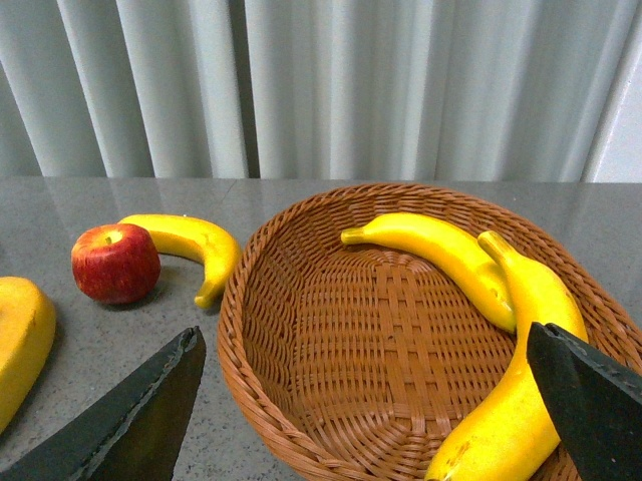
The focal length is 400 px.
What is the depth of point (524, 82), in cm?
56.6
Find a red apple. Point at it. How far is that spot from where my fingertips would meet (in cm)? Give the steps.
Where the fingertips would meet: at (353, 335), depth ~ 10.0 cm
Red apple: at (114, 256), depth ~ 33.1 cm
Ahead = object depth - fingertip depth = 33.1 - 10.0 = 23.1 cm
Right of the fingertips ~ -18.1 cm
Down from the fingertips ~ -1.4 cm
Straight-line distance = sqrt(ahead**2 + right**2 + down**2) = sqrt(23.1**2 + (-18.1)**2 + (-1.4)**2) = 29.4 cm
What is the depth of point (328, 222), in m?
0.410
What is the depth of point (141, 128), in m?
0.648
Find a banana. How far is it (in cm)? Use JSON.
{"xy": [197, 239], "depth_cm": 39.3}
